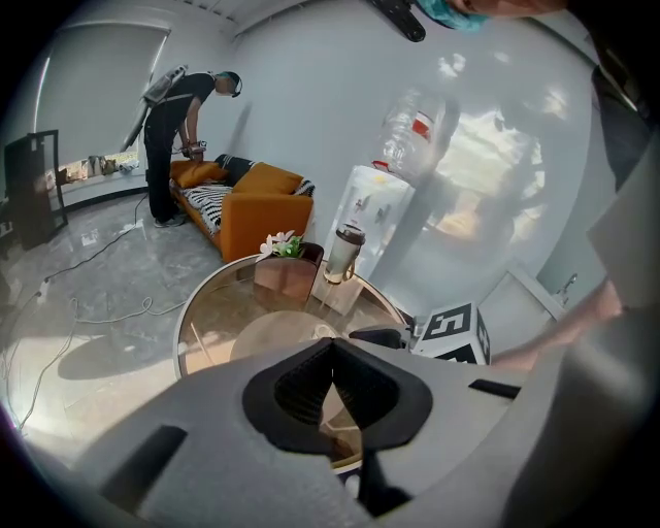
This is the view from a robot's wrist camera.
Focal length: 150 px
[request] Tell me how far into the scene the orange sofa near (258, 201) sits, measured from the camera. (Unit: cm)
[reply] 75.0
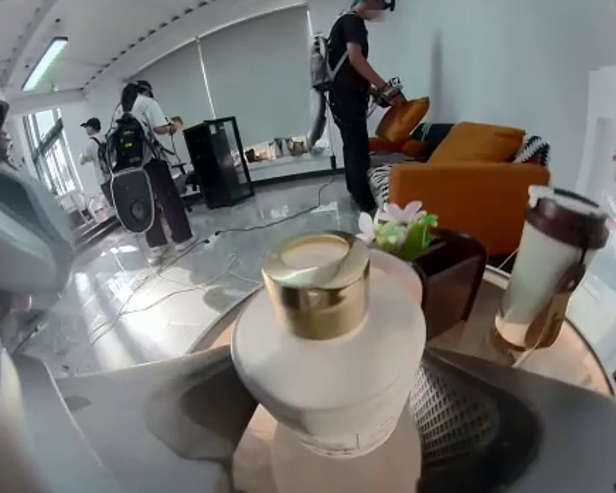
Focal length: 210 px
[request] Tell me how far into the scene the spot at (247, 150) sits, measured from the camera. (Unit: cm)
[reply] 315.2
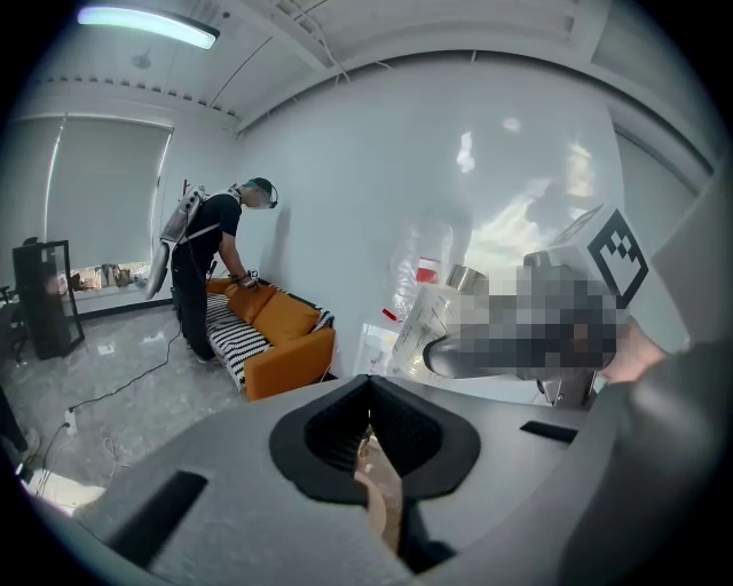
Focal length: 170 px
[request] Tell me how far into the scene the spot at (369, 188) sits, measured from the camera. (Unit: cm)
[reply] 101.9
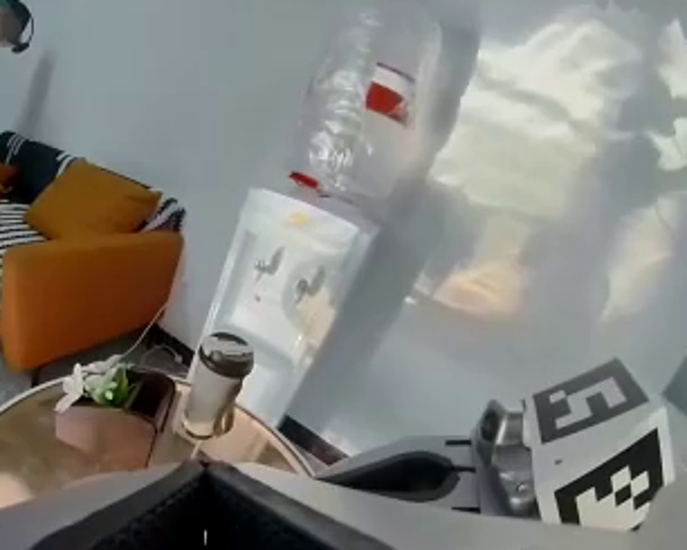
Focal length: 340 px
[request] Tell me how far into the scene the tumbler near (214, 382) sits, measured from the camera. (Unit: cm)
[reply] 46.3
